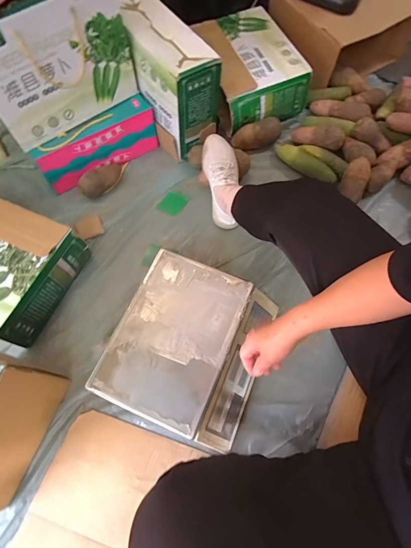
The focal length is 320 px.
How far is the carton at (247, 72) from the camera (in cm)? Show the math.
Endpoints: (247, 9), (281, 121)
Actual span ~ 36.6 cm
Span in pixels = sqrt((281 - 247)**2 + (121 - 9)**2) = 117 px
Depth = focal length * actual span / span in pixels = 320 * 36.6 / 117 = 100.1 cm
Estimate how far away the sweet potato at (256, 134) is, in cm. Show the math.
Endpoints: (231, 144), (282, 127)
Actual span ~ 16.3 cm
Span in pixels = sqrt((282 - 231)**2 + (144 - 127)**2) = 54 px
Depth = focal length * actual span / span in pixels = 320 * 16.3 / 54 = 96.6 cm
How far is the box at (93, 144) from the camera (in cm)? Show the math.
Endpoints: (41, 173), (153, 114)
Actual span ~ 35.0 cm
Span in pixels = sqrt((153 - 41)**2 + (173 - 114)**2) = 127 px
Depth = focal length * actual span / span in pixels = 320 * 35.0 / 127 = 88.2 cm
